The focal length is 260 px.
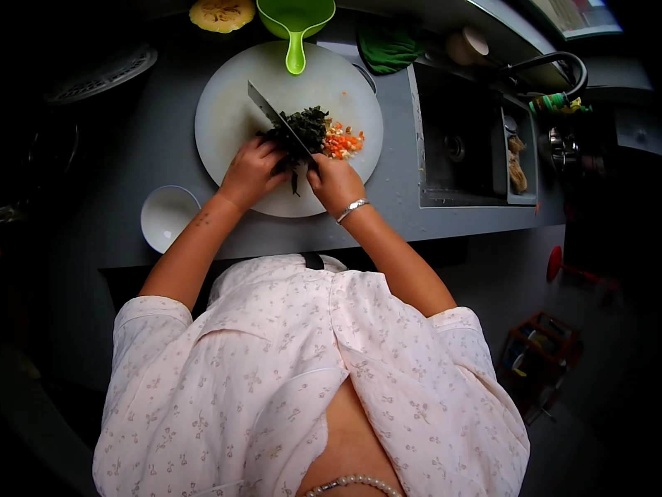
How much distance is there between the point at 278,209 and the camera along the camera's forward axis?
477 millimetres

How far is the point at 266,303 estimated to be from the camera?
0.772 ft

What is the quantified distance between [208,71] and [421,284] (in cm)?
56.1

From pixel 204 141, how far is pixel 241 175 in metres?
0.134

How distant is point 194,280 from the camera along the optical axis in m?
0.317

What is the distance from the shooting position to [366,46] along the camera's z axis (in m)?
0.450

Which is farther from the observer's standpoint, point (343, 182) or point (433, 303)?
point (343, 182)

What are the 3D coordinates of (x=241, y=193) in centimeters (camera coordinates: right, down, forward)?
(-13.7, -8.5, 37.0)

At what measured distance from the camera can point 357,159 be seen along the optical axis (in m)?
0.495

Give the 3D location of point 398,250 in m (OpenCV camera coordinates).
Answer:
(0.095, 0.003, 0.351)

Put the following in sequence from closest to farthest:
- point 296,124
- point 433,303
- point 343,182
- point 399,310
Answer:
point 399,310
point 433,303
point 343,182
point 296,124

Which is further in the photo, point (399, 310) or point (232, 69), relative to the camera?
point (232, 69)

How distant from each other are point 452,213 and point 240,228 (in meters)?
0.522

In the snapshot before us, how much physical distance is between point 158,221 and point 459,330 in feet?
1.674

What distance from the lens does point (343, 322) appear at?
0.822 ft

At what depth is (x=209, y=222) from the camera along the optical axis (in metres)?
0.342

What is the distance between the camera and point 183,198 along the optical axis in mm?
418

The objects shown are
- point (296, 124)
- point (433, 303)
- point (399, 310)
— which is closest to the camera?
point (399, 310)

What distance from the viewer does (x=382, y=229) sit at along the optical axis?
0.361m

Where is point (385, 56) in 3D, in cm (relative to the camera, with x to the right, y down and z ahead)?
(14.8, -44.9, 47.1)

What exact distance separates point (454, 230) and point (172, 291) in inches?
25.64

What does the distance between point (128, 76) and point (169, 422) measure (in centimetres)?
45.0
